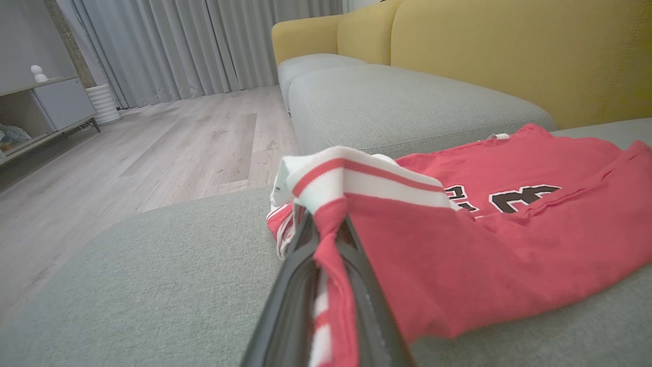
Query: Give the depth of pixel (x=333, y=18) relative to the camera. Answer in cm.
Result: About 229.9 cm.
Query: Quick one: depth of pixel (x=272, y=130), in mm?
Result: About 1671 mm.
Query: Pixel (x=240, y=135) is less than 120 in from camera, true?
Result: Yep.
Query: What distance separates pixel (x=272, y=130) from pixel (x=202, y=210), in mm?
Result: About 1456 mm.
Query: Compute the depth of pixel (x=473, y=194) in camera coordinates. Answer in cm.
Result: About 23.7 cm.
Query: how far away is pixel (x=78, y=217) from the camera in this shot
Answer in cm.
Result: About 100.2 cm.
